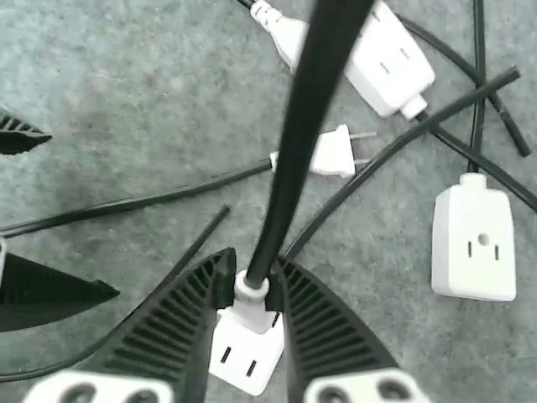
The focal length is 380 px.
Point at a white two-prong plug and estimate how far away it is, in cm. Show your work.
Position in the image: (332, 159)
Opposite edges: (336, 174), (348, 129)
Apparent span = sqrt((348 - 336)^2 + (174 - 129)^2) = 47 px
Real span ≈ 2.2 cm
Distance from the camera = focal length * real span / apparent span = 380 * 2.2 / 47 = 17.8 cm
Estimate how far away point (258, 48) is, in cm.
19.6
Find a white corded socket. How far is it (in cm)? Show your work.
Position in the image: (472, 262)
Opposite edges: (474, 173), (474, 298)
Apparent span = 298 - 173 = 125 px
Real span ≈ 5.8 cm
Distance from the camera = focal length * real span / apparent span = 380 * 5.8 / 125 = 17.6 cm
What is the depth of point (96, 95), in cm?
19.0
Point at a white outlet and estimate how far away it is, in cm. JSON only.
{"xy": [245, 356], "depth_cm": 17.6}
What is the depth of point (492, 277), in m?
0.163
